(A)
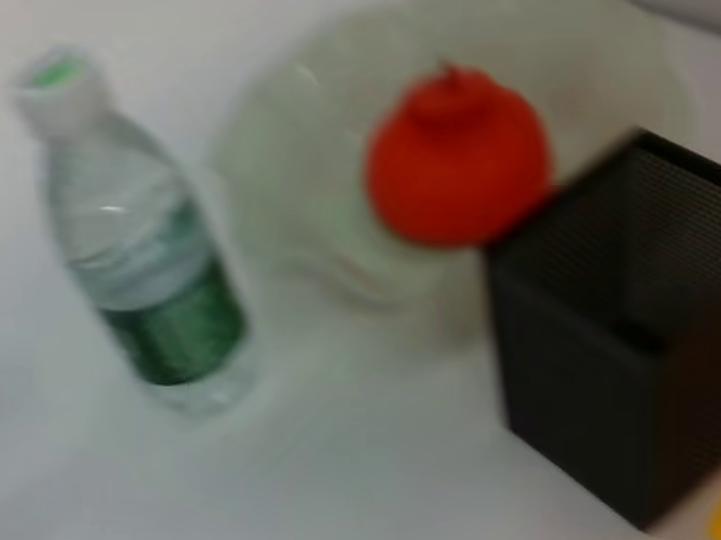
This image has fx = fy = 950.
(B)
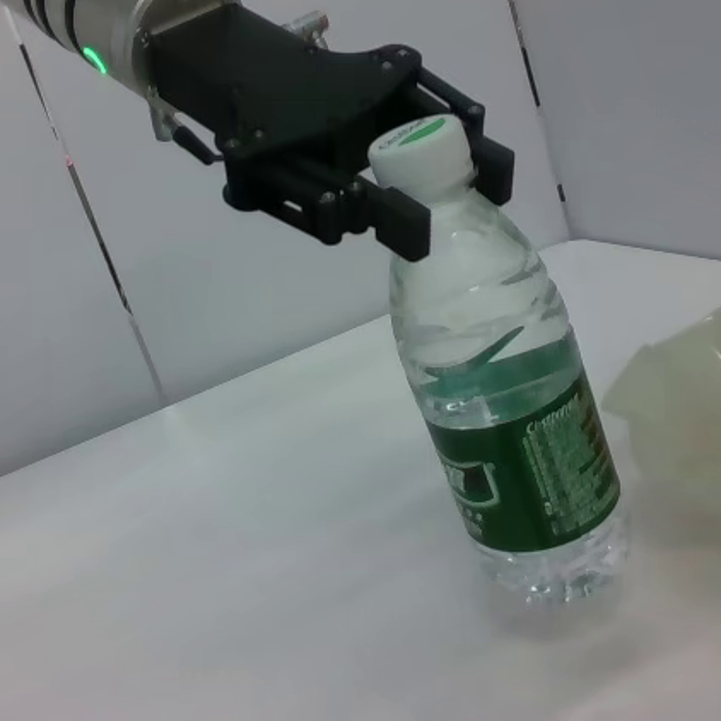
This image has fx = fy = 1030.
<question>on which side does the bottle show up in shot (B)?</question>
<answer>Right.</answer>
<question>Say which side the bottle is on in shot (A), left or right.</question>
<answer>Left.</answer>
